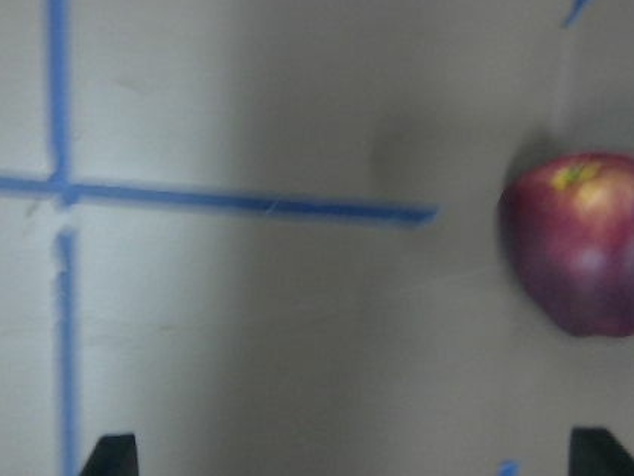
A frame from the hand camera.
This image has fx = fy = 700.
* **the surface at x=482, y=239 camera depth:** 35.8cm
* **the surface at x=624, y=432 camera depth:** 39.5cm
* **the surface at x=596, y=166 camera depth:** 30.6cm
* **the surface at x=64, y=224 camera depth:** 34.8cm
